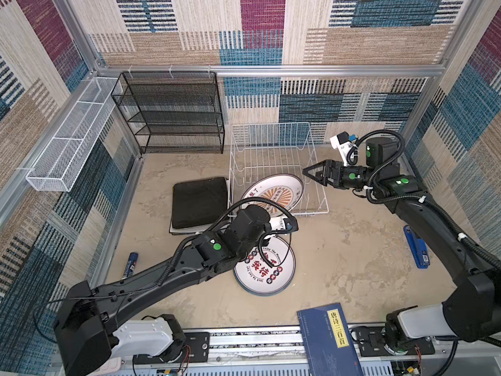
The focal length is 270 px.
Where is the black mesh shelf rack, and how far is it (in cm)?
(168, 112), 111.4 cm
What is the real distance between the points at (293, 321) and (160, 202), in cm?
63.9
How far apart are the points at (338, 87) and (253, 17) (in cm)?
40.9
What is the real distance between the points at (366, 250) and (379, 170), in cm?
42.7
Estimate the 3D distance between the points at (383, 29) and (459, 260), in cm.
73.8
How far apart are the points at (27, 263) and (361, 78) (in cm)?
116.2
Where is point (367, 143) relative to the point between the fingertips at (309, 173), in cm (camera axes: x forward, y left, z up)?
-13.7, -10.8, 6.9
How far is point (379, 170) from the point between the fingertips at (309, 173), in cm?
20.6
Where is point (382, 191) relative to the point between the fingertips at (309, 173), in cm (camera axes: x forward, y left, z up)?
-18.7, -11.9, -4.0
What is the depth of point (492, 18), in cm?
77.4
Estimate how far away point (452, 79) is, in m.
0.941
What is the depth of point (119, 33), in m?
0.865
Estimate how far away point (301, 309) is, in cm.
81.4
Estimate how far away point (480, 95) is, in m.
0.816
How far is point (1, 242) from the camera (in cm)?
60.5
